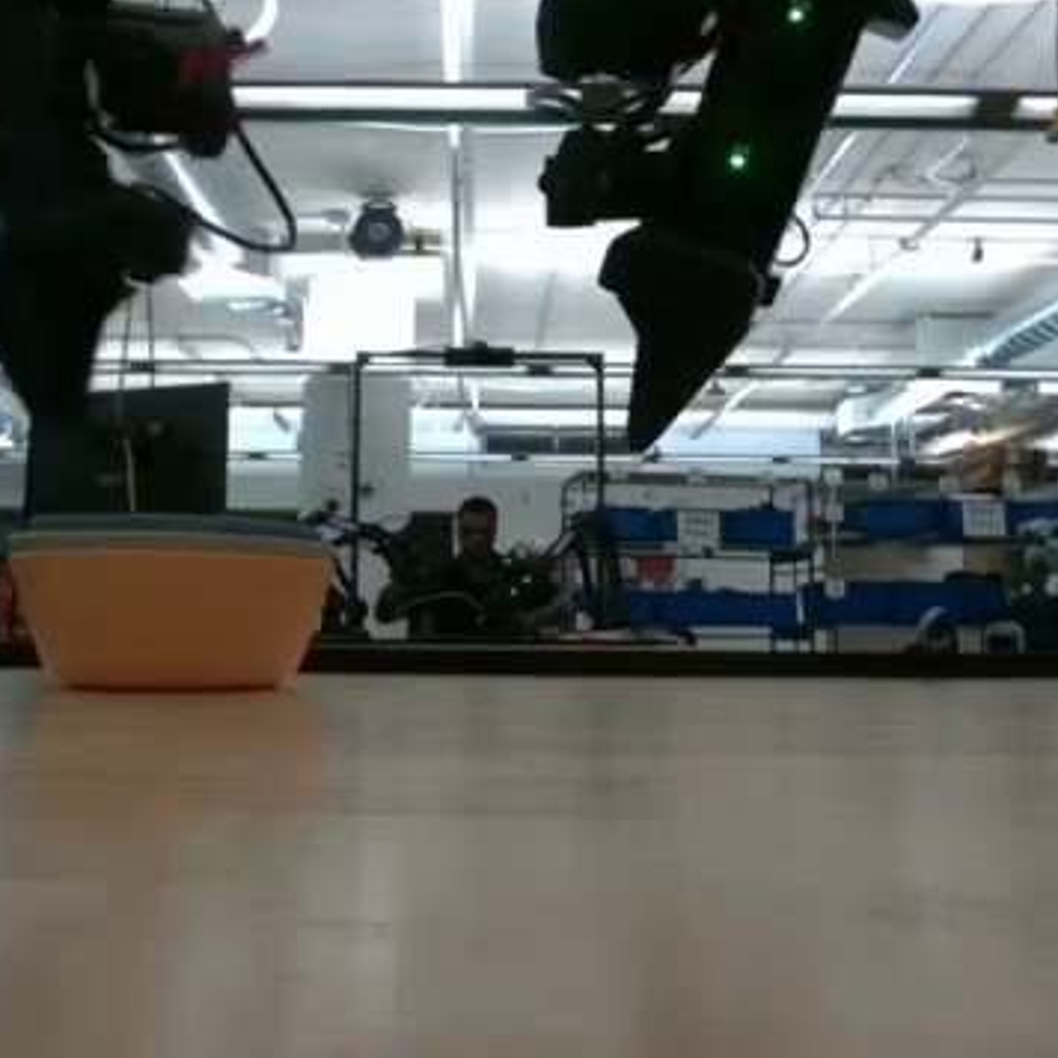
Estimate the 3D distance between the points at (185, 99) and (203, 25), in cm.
5.4
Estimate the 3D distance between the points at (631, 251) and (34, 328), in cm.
29.7
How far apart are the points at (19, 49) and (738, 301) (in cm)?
37.1
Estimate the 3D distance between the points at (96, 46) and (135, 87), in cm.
3.4
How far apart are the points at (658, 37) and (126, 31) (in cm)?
27.7
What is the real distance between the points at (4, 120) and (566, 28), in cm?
27.6
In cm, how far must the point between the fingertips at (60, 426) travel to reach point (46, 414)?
1.3
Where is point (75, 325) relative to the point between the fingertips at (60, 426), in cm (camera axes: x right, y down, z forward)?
1.6, -4.9, -2.0
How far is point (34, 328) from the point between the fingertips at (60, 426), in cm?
5.9
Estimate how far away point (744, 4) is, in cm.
40.0
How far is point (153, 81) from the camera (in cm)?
50.3
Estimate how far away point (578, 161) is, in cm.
41.7
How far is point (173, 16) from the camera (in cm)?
52.7
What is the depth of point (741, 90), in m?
0.404
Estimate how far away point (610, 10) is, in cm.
40.7
